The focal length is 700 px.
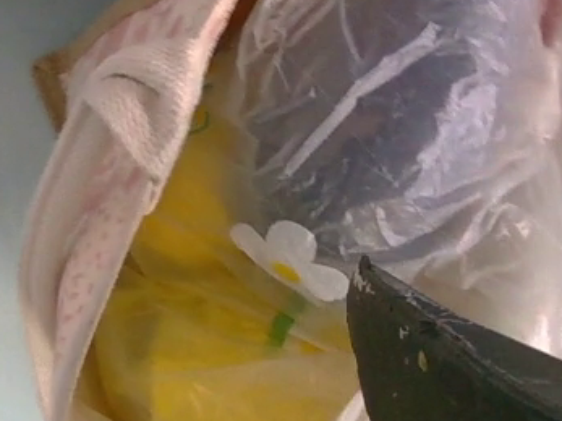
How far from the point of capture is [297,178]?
20.3 cm

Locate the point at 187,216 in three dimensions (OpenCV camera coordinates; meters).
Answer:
(-0.032, 0.002, 0.232)

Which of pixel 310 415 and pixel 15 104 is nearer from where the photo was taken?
pixel 310 415

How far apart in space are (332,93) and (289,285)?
0.208 feet

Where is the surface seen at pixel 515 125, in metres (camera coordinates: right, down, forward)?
(0.068, -0.026, 0.221)

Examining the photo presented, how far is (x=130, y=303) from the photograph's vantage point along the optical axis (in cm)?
25.8

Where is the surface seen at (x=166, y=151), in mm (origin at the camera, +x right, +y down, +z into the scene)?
(-28, -14, 164)

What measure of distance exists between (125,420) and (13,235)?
0.165 m

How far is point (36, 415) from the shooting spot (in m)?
0.350

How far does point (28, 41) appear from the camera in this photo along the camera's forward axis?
0.391 metres

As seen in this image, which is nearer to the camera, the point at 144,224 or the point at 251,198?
the point at 251,198

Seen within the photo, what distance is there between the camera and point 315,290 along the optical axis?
218 mm

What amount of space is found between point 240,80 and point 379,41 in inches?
1.61

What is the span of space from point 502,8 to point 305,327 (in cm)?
11.5

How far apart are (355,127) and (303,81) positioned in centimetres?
2.0

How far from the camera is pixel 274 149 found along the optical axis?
0.672 feet

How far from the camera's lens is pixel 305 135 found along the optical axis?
20.1cm

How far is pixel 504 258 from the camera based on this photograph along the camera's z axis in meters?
0.217

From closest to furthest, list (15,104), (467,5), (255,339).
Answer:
(467,5)
(255,339)
(15,104)

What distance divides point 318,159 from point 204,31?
5.0 centimetres

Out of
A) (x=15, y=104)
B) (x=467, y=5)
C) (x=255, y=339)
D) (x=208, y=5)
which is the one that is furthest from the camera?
(x=15, y=104)

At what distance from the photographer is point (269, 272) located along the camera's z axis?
22.7 cm

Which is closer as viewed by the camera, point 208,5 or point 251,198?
point 208,5
